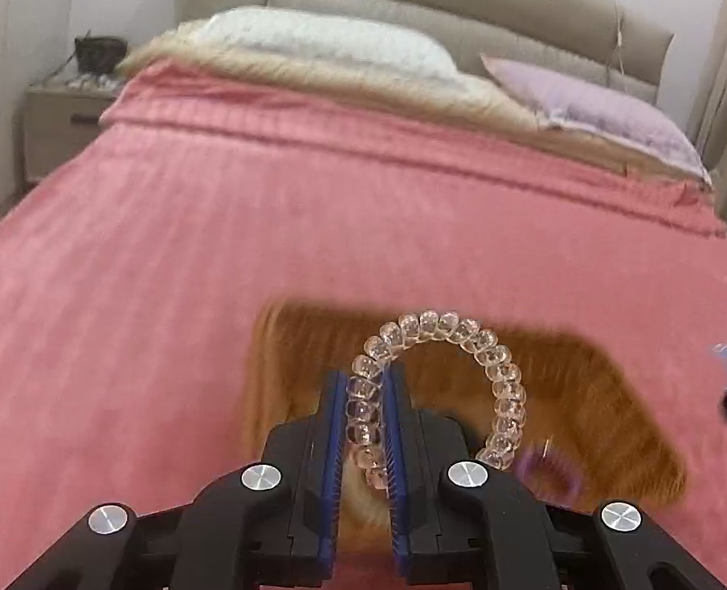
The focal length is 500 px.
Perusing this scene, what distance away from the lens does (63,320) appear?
14.04 inches

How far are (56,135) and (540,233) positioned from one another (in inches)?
58.32

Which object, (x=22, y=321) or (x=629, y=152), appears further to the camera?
(x=629, y=152)

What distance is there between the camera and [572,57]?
1606 millimetres

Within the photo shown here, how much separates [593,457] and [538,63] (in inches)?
63.66

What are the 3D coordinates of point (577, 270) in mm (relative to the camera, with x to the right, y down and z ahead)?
(313, -33, 679)

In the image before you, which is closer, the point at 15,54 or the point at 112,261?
the point at 112,261

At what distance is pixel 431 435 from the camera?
9.8cm

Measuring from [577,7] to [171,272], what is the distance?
70.48 inches

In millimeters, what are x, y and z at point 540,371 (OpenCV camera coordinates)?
(150, 67, 401)

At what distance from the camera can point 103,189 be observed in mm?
567

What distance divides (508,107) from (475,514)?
1.236 metres

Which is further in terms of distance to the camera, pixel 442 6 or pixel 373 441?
pixel 442 6

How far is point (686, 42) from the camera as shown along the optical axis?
175.1 centimetres

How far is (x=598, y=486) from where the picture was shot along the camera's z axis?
32.7 cm

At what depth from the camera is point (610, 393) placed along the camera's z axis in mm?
360

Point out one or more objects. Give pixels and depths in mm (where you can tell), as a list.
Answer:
- clear bead bracelet (488, 362)
- wicker basket (608, 410): 354 mm

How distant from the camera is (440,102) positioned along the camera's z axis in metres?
1.090
